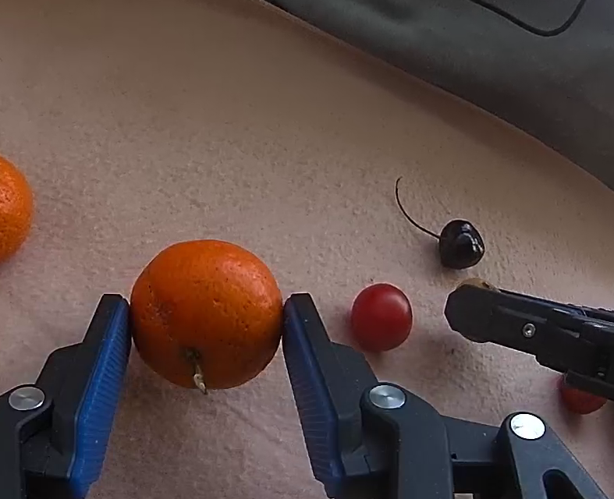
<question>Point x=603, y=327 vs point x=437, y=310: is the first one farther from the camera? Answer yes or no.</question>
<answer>no</answer>
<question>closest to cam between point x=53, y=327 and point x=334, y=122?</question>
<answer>point x=53, y=327</answer>
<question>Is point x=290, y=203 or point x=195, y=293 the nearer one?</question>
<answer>point x=195, y=293</answer>
